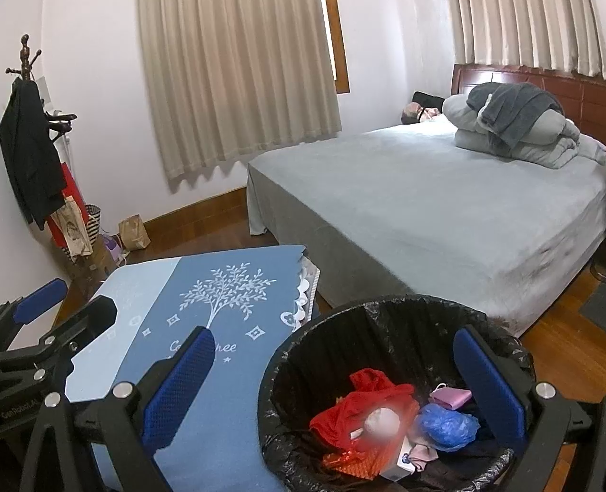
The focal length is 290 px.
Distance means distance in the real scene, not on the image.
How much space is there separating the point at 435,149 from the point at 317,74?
1.307 meters

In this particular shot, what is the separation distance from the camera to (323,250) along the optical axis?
102.6cm

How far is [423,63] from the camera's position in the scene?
8.060 feet

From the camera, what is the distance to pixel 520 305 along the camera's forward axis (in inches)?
23.09

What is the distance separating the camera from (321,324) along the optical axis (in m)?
0.422

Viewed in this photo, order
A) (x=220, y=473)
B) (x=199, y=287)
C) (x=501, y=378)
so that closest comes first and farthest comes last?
(x=501, y=378), (x=220, y=473), (x=199, y=287)

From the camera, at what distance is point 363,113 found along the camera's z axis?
8.406ft

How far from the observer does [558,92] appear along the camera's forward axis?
1.266 m

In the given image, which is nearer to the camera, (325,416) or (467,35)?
(325,416)

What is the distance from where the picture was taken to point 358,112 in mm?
2537

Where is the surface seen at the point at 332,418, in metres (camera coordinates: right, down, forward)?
(0.039, 0.258, 0.379)

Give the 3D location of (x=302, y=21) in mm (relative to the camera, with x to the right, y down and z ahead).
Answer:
(-64, -1870, 1902)

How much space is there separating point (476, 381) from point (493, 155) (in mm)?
1550

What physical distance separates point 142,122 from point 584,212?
2.722m

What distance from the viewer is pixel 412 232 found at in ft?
2.286

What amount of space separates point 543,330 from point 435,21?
295.2 centimetres

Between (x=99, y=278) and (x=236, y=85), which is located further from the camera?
(x=236, y=85)
